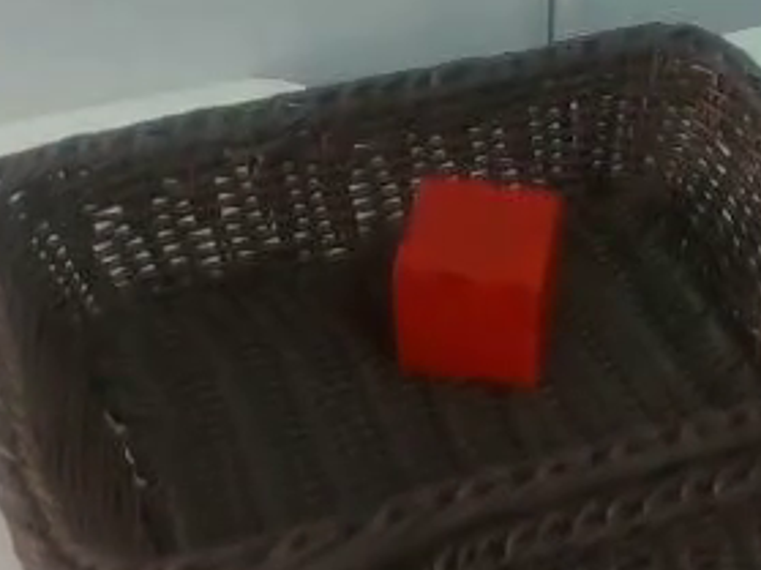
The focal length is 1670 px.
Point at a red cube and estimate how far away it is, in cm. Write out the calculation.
Pixel: (473, 271)
Endpoints: (461, 376), (485, 184)
Span in pixels = sqrt((485 - 461)^2 + (376 - 184)^2) = 193 px
True span ≈ 6.5 cm
Depth = focal length * true span / span in pixels = 1670 * 6.5 / 193 = 56.2 cm
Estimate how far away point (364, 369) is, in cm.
57.4
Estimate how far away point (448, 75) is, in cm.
59.8
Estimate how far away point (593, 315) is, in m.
0.601
